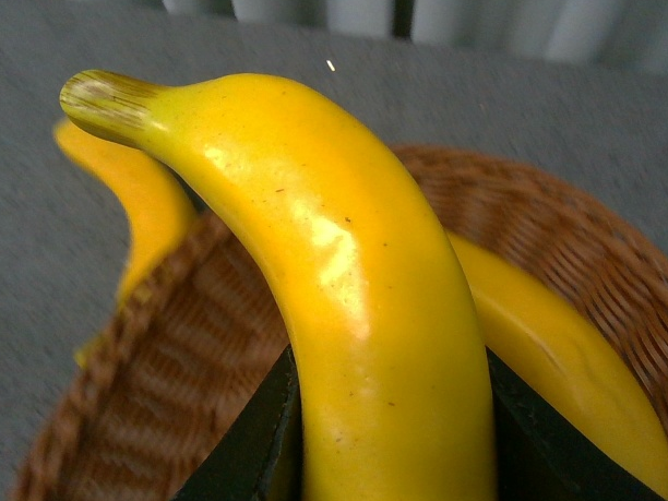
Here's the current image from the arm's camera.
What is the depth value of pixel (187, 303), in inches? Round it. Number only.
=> 8
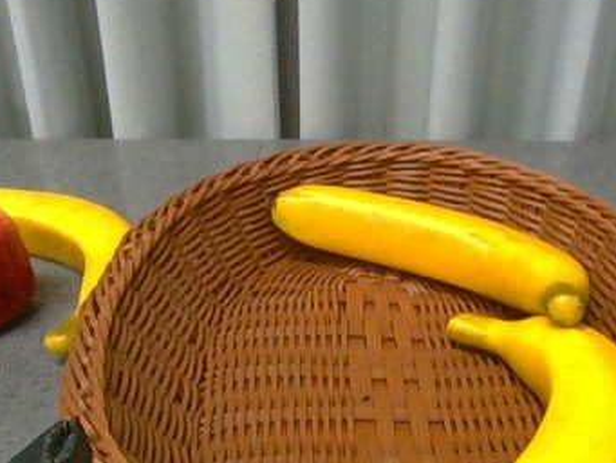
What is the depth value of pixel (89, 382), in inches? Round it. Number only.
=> 10
